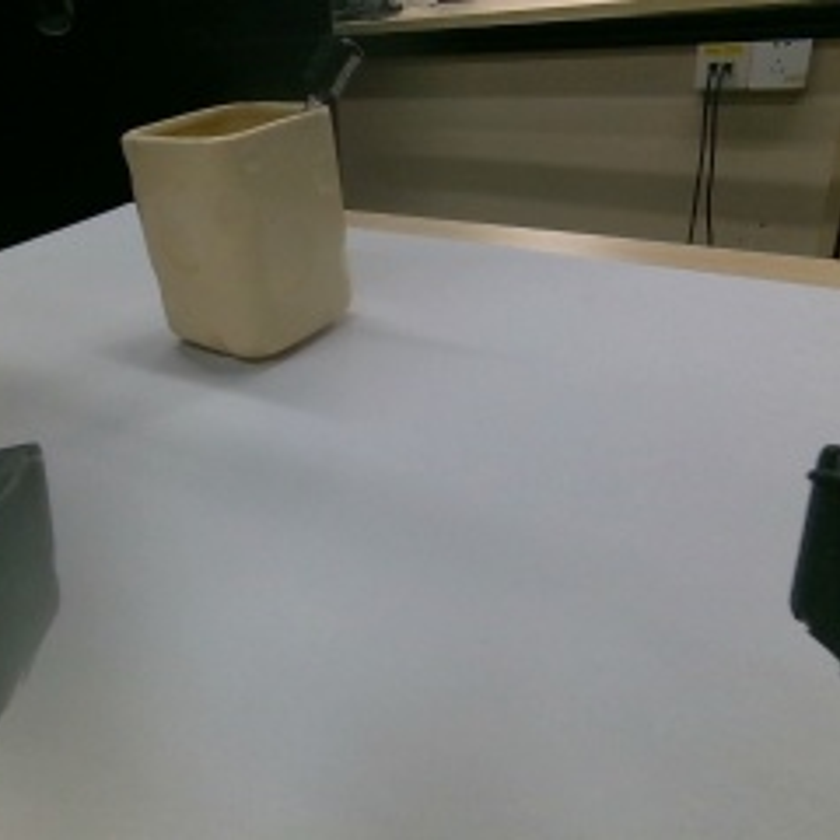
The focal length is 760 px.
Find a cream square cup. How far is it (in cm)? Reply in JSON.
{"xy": [236, 190], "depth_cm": 32.9}
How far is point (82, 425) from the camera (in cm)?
34.4
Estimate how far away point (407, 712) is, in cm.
19.1
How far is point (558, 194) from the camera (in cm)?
155.1
